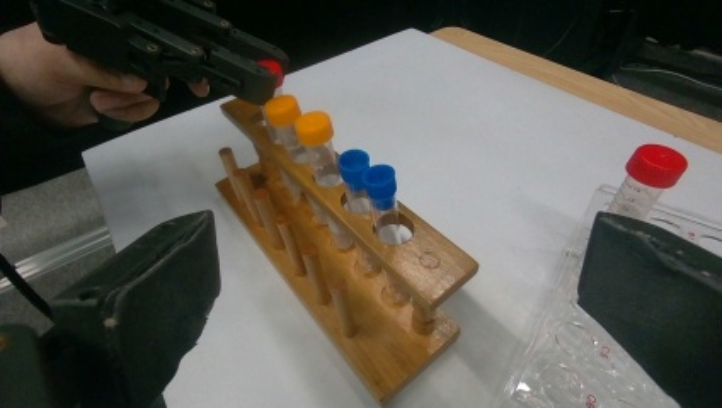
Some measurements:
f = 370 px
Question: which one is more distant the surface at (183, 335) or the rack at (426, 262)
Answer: rack at (426, 262)

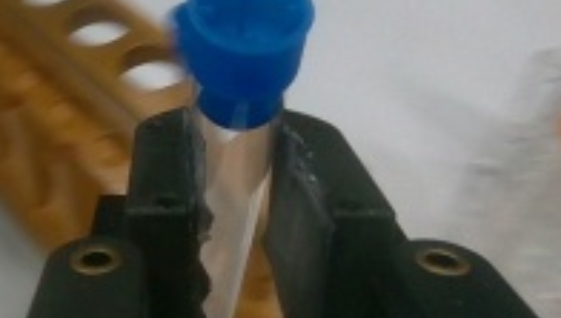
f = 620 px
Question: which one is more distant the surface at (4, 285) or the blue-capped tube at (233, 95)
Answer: surface at (4, 285)

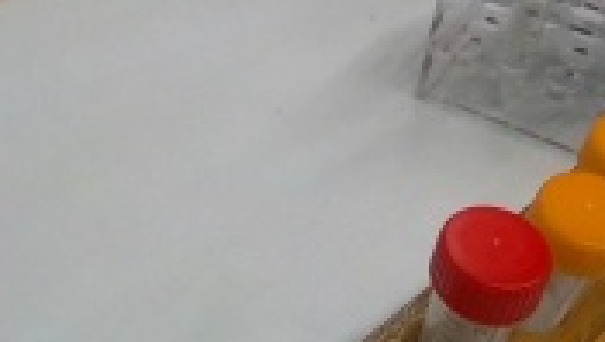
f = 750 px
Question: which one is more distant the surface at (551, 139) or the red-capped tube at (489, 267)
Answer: surface at (551, 139)

